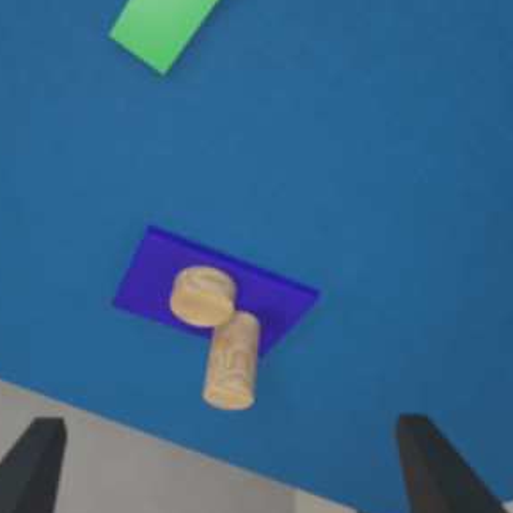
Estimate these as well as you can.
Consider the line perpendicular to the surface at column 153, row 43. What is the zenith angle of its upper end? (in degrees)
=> 0 deg.
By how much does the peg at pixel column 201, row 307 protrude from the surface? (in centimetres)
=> 1.7 cm.
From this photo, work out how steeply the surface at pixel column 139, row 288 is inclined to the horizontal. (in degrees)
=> 0 deg.
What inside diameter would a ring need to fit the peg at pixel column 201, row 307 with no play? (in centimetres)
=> 4.3 cm.
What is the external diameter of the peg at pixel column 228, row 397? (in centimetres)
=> 3.4 cm.
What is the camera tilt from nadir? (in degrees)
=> 47 deg.
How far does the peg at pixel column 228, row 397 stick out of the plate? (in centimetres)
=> 6.0 cm.
